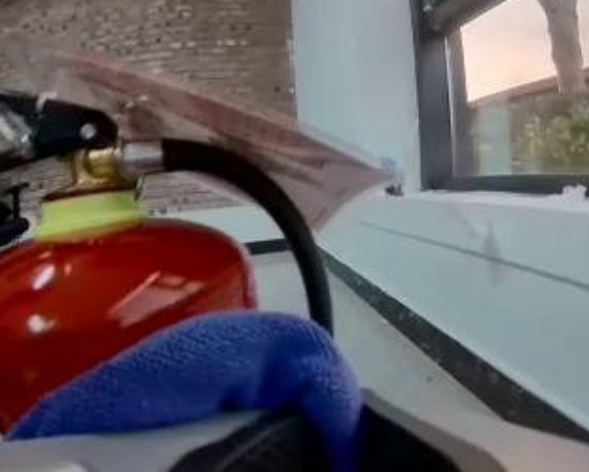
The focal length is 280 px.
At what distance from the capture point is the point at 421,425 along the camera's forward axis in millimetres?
71

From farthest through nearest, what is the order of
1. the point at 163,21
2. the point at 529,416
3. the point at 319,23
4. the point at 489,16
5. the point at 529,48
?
the point at 163,21, the point at 319,23, the point at 489,16, the point at 529,48, the point at 529,416

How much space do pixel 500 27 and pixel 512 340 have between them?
942mm

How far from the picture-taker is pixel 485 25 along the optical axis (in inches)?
27.76

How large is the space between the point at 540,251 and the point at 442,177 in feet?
2.33

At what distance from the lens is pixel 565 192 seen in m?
0.46

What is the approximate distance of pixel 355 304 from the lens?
0.99 metres

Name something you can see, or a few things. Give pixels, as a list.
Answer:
- extinguisher (89, 306)
- cloth (194, 376)

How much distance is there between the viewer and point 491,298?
1.348 feet

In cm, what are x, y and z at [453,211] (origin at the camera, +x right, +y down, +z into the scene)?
(30.4, -5.0, 49.4)

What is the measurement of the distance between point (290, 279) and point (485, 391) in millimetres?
1069

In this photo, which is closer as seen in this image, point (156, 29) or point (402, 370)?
point (402, 370)

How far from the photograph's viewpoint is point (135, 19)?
1676 millimetres

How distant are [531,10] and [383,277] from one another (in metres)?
0.93

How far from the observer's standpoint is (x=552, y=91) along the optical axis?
0.53 m

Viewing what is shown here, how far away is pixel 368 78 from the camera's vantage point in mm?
914

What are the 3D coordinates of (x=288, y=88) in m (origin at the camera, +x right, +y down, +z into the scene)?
(-0.065, -1.049, 1.933)

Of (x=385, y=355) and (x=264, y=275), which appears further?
(x=264, y=275)
